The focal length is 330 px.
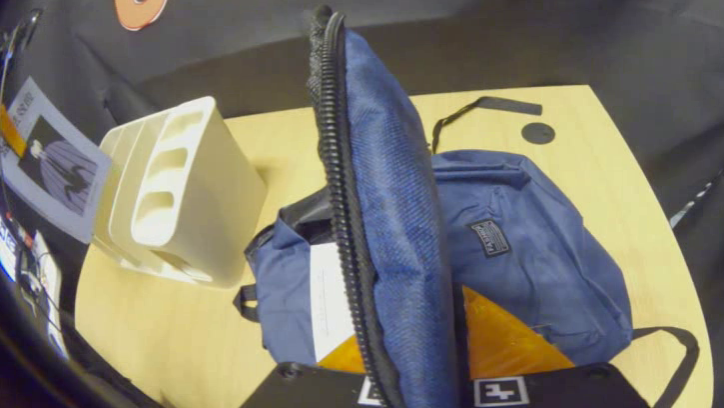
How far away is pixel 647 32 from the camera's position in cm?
31.8

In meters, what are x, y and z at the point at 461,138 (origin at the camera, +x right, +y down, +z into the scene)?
(0.153, -0.116, 0.485)

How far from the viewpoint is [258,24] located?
54.0 centimetres

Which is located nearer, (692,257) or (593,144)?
(593,144)

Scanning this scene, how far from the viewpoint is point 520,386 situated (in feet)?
0.21

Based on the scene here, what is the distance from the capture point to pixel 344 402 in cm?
7.0

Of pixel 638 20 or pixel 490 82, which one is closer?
pixel 638 20

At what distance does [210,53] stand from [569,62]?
74.2 cm

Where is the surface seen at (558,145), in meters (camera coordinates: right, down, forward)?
(0.281, -0.095, 0.408)

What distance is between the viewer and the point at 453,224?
1.157ft

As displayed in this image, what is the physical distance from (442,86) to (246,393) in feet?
2.12

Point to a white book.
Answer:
[328, 301]

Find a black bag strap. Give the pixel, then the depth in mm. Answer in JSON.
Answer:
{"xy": [686, 361], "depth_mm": 166}

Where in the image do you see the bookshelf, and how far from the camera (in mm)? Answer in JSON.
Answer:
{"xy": [177, 206], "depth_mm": 341}

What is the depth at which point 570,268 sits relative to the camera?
26.4 centimetres

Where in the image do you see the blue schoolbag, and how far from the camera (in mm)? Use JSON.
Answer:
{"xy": [537, 256], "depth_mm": 289}

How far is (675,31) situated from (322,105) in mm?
629

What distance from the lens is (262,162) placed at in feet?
2.01

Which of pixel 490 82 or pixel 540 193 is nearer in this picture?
pixel 540 193

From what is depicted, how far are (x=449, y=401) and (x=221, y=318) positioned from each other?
43.1cm

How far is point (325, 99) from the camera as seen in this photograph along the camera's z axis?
0.265ft
